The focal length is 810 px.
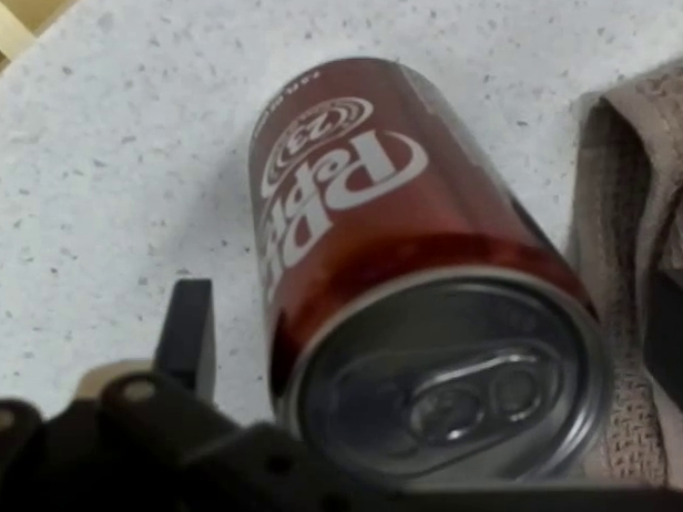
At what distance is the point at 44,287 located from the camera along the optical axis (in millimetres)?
227

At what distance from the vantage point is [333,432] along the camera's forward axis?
13.2 centimetres

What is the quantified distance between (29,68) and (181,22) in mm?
39

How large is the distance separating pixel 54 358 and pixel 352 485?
0.173 m

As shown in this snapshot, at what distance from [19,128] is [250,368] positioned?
4.01 inches

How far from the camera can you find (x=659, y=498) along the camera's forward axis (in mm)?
101

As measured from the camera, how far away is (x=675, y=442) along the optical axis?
0.266m

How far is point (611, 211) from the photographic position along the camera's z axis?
0.240 meters

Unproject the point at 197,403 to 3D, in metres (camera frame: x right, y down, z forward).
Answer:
(-0.020, 0.021, 0.113)

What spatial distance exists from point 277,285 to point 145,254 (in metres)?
0.096

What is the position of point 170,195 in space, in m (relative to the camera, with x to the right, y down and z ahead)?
(-0.047, -0.017, 0.219)

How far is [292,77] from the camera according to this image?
207 mm

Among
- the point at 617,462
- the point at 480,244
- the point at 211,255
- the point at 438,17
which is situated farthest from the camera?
the point at 617,462

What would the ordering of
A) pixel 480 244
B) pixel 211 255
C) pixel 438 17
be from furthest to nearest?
pixel 211 255 > pixel 438 17 > pixel 480 244

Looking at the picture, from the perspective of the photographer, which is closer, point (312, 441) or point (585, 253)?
point (312, 441)

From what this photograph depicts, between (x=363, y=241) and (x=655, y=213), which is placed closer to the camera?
(x=363, y=241)

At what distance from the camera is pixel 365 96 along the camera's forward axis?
17.7cm

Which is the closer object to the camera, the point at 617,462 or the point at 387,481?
the point at 387,481

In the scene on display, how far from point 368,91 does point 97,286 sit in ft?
0.335

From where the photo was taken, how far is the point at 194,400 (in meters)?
0.114

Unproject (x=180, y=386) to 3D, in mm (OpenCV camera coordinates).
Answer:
(-24, 19, 118)

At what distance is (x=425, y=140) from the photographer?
0.512 feet

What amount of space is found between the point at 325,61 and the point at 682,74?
3.56 inches
